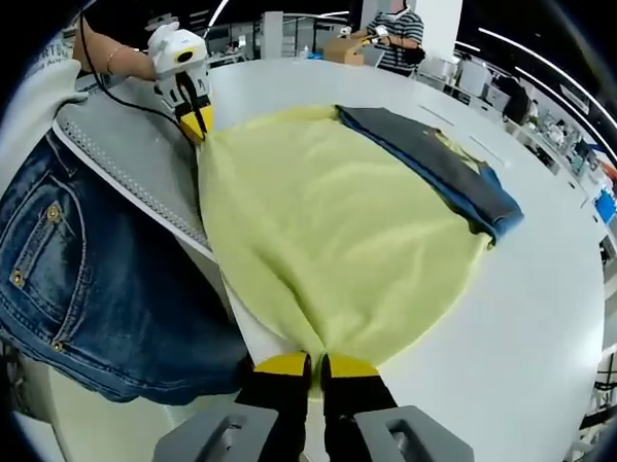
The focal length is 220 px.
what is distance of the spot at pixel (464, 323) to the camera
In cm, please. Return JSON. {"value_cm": 11.8}
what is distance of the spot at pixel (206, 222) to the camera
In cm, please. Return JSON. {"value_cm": 16.8}
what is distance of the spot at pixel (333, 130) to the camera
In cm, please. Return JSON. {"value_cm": 29.1}
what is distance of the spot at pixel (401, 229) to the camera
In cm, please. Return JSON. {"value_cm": 17.0}
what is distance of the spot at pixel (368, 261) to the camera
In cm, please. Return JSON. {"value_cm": 14.8}
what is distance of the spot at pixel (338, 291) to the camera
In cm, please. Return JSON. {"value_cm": 13.1}
